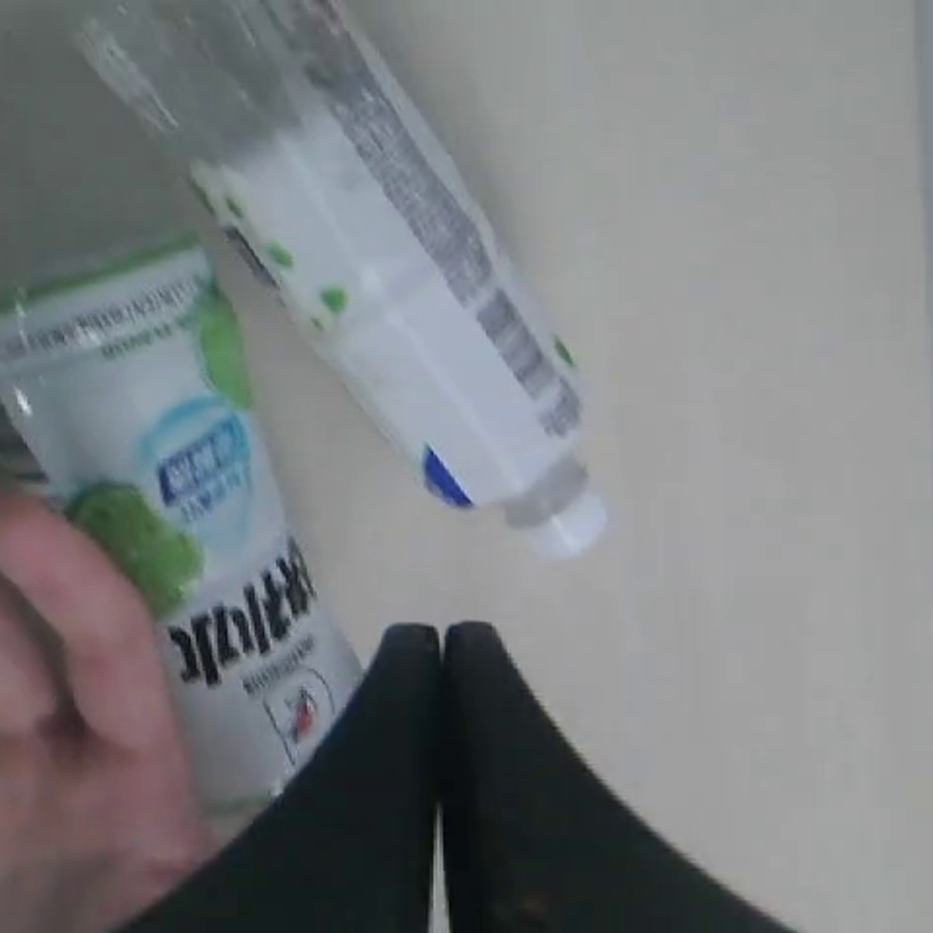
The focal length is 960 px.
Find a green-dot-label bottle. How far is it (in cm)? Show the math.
Pixel: (383, 273)
Edge pixels: (291, 312), (461, 179)
Apparent span = sqrt((461 - 291)**2 + (312 - 179)**2) = 216 px
Physical span ~ 5.9 cm
Depth = focal length * physical span / apparent span = 960 * 5.9 / 216 = 26.2 cm
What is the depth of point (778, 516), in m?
0.40
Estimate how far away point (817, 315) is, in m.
0.39
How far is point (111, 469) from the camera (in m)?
0.23
